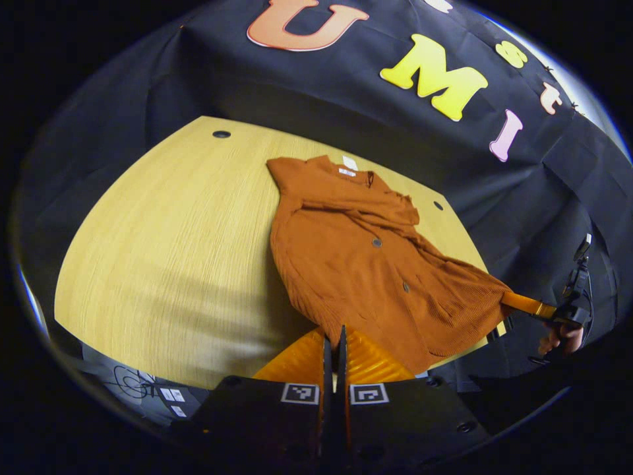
The counter at (169,237) lies at roughly 251 millimetres from the camera.
Seen from the camera, the spot at (428,262) lies at a depth of 391 millimetres.
The garment at (354,257) appears at a camera distance of 329 millimetres.
The spot at (475,125) is at a depth of 495 millimetres.
The spot at (413,190) lies at roughly 705 millimetres from the camera.
Seen from the camera, the spot at (349,221) lies at a depth of 396 millimetres.
The spot at (414,172) is more remote from the camera than the spot at (382,262) by 396 millimetres.
Straight-line distance, the counter at (169,237) to the garment at (354,257): 285 millimetres.
